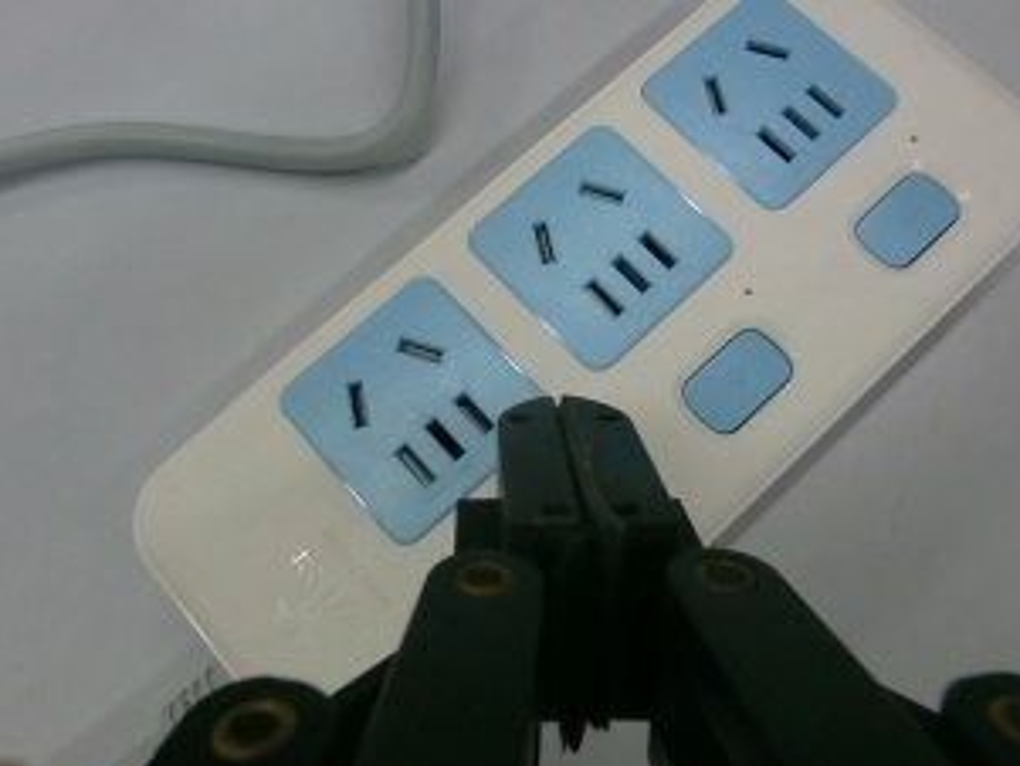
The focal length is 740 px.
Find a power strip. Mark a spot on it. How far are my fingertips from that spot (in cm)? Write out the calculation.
Where the fingertips would meet: pixel (560, 456), depth ≈ 11.4 cm
Power strip: pixel (699, 266), depth ≈ 12.6 cm
Ahead = object depth - fingertip depth = 12.6 - 11.4 = 1.2 cm
Right of the fingertips ≈ 2.5 cm
Down from the fingertips ≈ -3.2 cm
Distance = √(ahead² + right² + down²) = √(1.2² + 2.5² + (-3.2)²) = 4.2 cm
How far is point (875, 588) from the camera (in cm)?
14.2
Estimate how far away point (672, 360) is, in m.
0.122
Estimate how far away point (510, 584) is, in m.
0.070
